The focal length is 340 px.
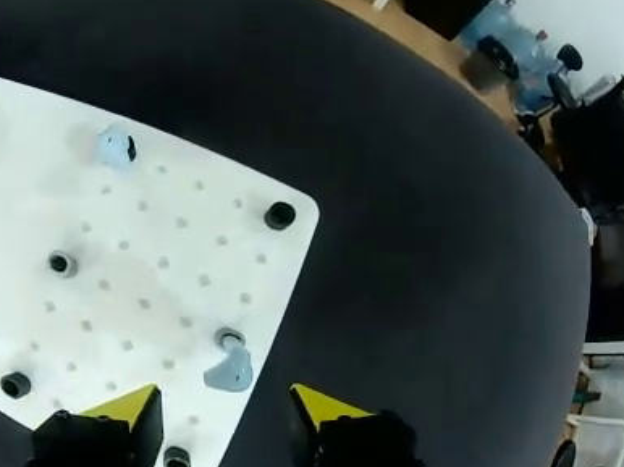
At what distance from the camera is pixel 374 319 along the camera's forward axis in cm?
17.8

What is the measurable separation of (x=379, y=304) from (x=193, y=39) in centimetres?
19.1

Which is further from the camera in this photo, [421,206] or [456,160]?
[456,160]

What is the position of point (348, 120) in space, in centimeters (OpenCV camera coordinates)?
(2.4, -7.0, 20.4)

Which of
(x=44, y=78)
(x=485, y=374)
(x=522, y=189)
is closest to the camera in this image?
(x=44, y=78)

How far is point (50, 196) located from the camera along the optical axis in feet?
0.409

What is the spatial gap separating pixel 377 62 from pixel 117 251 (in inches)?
8.57

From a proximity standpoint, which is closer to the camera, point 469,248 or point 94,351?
point 94,351

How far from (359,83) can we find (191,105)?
0.114m

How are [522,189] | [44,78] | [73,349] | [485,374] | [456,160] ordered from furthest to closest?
[522,189]
[456,160]
[485,374]
[44,78]
[73,349]

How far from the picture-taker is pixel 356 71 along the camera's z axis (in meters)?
0.220

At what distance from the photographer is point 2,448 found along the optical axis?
87mm

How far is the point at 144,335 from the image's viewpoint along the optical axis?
12.9cm

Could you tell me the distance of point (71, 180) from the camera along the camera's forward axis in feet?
0.428

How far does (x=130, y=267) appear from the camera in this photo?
0.436 feet

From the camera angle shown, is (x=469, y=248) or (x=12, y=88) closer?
(x=12, y=88)

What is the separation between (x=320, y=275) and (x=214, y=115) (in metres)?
0.101

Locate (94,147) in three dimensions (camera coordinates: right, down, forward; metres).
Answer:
(-0.102, -0.045, 0.138)

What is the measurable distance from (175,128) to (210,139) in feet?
0.064

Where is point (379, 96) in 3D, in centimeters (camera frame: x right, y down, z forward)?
(4.9, -9.4, 22.1)

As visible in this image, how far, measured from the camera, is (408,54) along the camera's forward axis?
0.828 feet

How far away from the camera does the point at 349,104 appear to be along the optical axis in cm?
20.8

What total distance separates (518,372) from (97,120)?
329 mm
